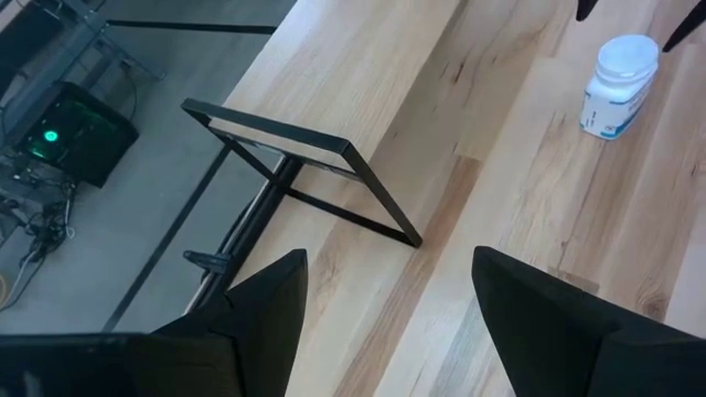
(1) I'm curious how wide the bottle is. In millimeters, please.
Solution: 44 millimeters.
(2) Longest side of the bottle — how long, in millimeters?
Solution: 88 millimeters.
